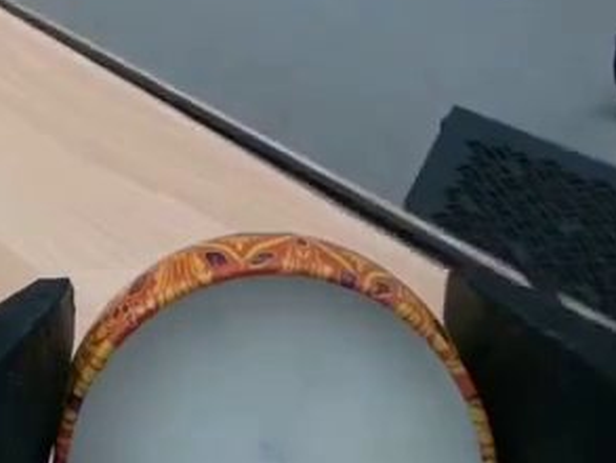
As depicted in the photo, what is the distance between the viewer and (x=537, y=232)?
0.72 metres

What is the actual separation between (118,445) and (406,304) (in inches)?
1.69

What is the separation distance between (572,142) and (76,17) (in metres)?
1.09

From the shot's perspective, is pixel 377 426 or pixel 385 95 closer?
pixel 377 426

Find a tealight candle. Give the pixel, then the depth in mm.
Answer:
[265,411], 95 mm

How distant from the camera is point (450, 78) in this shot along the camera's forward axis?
1424 mm

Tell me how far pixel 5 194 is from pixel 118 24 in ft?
4.36

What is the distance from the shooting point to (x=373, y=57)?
1443 millimetres

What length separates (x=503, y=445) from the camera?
95 millimetres

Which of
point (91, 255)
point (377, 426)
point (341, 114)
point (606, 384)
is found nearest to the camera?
point (606, 384)

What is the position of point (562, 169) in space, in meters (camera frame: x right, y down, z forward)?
(0.255, -0.065, 0.743)

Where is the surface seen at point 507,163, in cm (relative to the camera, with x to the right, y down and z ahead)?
(20.3, -7.3, 74.6)

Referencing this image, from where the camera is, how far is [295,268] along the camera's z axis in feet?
0.31

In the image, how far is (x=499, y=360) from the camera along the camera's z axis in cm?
9.4

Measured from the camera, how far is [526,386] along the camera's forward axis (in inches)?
3.49

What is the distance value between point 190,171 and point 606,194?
1.871 feet

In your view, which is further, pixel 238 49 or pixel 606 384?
pixel 238 49

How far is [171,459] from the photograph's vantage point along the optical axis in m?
0.09
